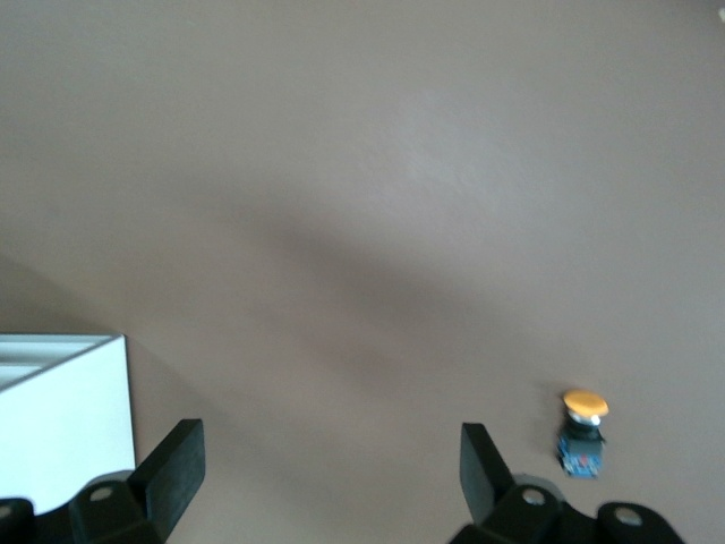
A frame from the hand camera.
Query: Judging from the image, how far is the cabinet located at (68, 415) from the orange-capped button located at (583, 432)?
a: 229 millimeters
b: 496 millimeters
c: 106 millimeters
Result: b
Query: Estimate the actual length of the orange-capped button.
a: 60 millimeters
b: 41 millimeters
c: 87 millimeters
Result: c
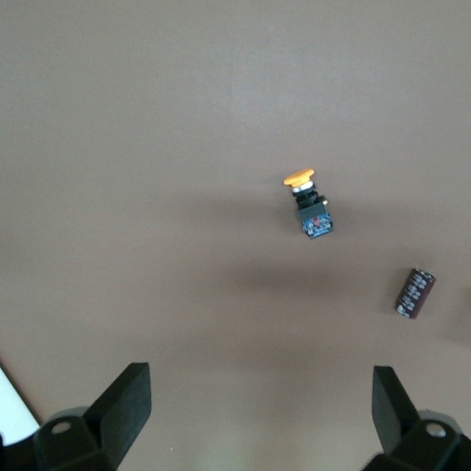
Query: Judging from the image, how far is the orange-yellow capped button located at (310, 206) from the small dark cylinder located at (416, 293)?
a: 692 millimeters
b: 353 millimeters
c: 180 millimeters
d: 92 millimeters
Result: c
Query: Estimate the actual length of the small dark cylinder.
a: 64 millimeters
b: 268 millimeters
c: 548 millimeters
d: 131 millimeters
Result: a
